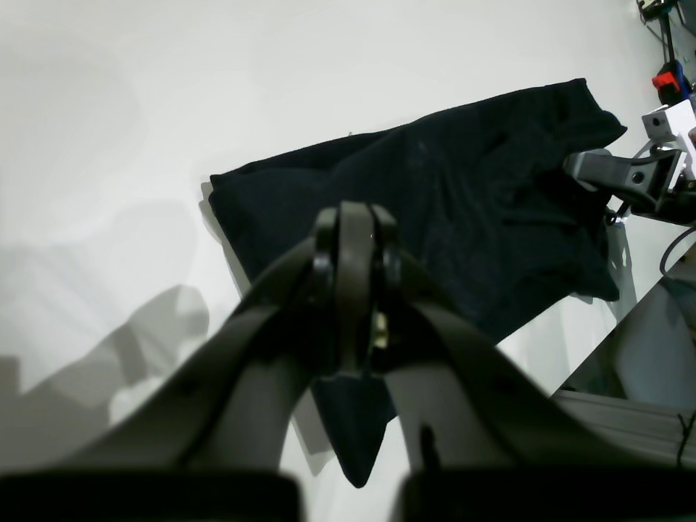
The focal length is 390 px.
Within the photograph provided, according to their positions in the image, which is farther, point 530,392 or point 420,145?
point 420,145

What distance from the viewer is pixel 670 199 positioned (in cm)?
40.3

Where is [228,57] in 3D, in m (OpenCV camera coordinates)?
(-0.074, -0.127, 0.246)

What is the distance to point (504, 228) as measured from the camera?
37.0 cm

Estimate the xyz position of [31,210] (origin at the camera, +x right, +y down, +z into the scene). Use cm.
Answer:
(-15.3, -2.4, 18.9)

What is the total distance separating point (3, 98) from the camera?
18.7 cm

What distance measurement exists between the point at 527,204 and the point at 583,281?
11.6cm

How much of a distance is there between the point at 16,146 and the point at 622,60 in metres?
0.782

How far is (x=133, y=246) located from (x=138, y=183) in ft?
0.114

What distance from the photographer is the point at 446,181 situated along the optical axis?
1.079 feet

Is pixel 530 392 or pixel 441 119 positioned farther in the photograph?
pixel 441 119

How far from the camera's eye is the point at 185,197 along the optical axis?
0.225 m

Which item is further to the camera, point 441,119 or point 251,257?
point 441,119

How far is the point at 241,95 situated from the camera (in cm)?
24.7

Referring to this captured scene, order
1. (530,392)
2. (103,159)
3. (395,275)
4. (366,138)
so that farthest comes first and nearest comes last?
1. (366,138)
2. (103,159)
3. (395,275)
4. (530,392)

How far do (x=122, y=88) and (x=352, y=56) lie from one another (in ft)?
0.537

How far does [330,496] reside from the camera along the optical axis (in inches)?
10.01

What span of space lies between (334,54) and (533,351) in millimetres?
317

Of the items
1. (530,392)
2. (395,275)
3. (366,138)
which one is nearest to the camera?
(530,392)

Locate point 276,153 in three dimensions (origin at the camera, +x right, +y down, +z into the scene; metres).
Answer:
(-0.046, -0.070, 0.256)

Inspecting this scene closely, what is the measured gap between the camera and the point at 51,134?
0.641ft

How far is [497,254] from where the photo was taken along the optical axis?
13.53 inches

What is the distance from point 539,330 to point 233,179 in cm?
32.1
